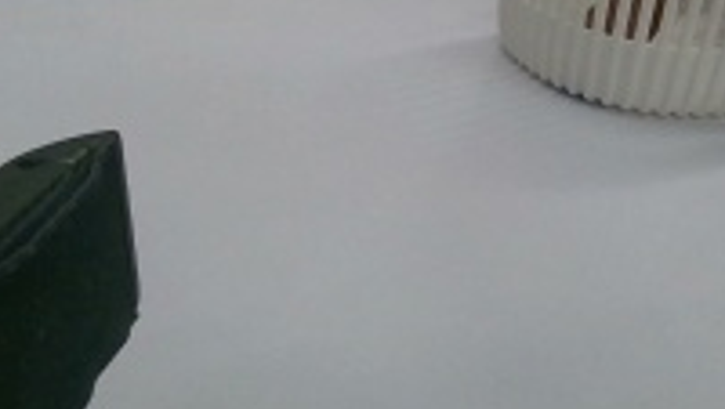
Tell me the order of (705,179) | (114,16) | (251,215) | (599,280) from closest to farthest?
(599,280)
(251,215)
(705,179)
(114,16)

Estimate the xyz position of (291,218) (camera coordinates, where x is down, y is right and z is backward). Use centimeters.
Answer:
(0.4, -2.0, -23.8)

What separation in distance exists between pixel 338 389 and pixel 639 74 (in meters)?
0.167

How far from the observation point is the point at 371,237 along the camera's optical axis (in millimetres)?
231

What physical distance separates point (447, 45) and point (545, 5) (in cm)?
5.9

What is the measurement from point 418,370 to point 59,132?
0.508 ft

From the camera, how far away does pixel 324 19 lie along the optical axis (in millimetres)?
357

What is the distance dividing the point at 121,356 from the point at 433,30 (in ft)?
0.700

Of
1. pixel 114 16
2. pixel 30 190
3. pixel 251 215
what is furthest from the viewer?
pixel 114 16

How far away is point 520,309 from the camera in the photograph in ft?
0.683

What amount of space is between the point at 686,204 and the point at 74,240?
21.3 centimetres

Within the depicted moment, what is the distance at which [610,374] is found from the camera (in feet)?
0.625

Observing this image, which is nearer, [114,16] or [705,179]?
[705,179]

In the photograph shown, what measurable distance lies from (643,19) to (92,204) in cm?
23.3

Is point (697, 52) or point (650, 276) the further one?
point (697, 52)

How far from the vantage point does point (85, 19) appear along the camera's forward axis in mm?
348

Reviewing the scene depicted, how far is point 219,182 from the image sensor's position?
0.825 ft

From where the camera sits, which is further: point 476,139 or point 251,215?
point 476,139

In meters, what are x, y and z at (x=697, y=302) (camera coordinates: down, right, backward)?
(0.026, 0.091, -0.212)

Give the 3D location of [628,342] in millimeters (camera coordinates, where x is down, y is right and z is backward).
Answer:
(35, 68, -199)

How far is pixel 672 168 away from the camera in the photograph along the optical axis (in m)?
0.264

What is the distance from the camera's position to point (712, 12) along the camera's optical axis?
0.853ft

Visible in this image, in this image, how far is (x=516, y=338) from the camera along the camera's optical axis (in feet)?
0.658
